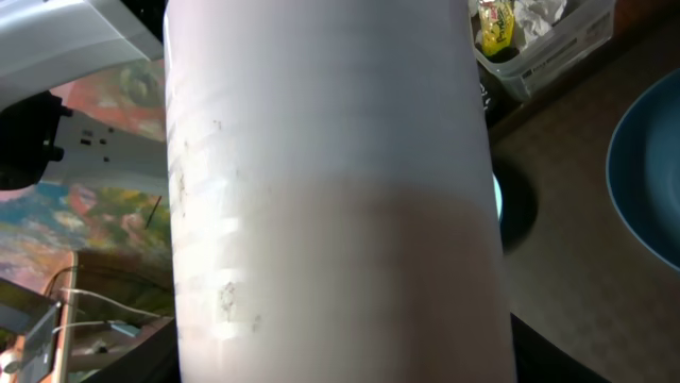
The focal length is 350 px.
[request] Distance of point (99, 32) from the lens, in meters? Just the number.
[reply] 0.196
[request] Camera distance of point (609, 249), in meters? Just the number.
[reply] 0.323
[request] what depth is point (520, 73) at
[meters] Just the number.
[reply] 0.352
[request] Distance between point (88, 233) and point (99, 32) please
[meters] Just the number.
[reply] 1.389
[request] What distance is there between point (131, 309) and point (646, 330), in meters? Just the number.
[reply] 1.573
